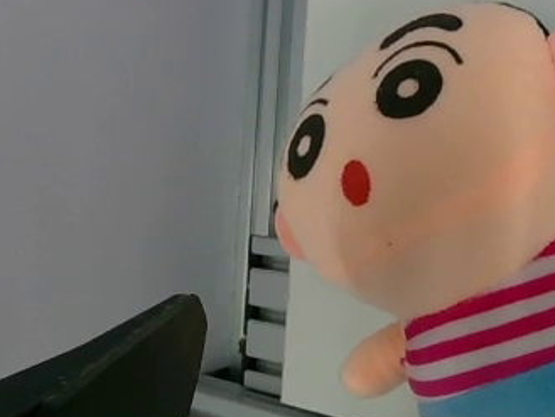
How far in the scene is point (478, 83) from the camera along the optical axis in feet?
0.64

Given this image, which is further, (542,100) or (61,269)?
(61,269)

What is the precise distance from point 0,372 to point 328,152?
0.651 feet

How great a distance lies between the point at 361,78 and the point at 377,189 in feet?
0.13

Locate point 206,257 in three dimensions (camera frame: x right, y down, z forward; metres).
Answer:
(-0.041, 0.030, 0.408)

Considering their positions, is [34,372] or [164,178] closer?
[34,372]

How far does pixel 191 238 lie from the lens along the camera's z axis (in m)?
0.40

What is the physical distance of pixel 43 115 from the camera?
0.33 metres

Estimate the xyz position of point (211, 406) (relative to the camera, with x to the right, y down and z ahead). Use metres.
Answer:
(-0.036, 0.112, 0.380)

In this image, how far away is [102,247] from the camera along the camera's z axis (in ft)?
1.17

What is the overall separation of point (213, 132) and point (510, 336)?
9.53 inches

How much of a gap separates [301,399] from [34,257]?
0.479 ft

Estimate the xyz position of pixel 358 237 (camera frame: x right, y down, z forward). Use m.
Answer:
(0.026, 0.009, 0.211)

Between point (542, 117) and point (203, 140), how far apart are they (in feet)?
0.78

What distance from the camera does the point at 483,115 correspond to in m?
0.19

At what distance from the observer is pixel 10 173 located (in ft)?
1.04

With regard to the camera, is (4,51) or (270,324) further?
(270,324)

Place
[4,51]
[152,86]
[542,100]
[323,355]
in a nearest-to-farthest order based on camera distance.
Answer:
[542,100] < [4,51] < [323,355] < [152,86]

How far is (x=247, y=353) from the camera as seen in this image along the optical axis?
1.278 ft

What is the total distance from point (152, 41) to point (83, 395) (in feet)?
0.97

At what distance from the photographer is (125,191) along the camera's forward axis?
363 mm

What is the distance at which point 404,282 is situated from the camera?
0.698 feet

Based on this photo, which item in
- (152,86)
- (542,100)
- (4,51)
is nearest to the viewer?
(542,100)
